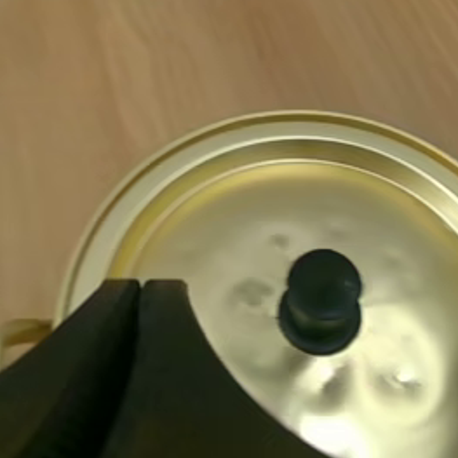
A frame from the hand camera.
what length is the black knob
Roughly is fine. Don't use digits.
Three centimetres.
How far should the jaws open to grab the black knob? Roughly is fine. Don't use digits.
Two centimetres.
